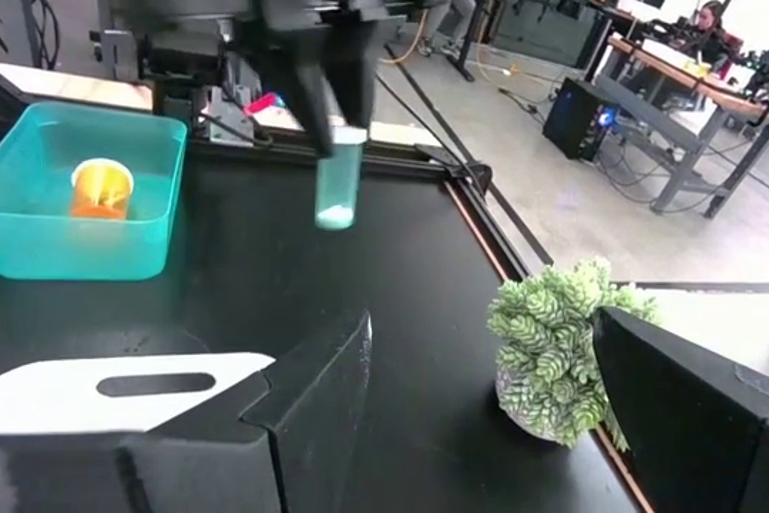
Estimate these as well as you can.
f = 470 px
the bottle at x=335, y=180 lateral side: left
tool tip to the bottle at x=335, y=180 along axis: 7.2 inches
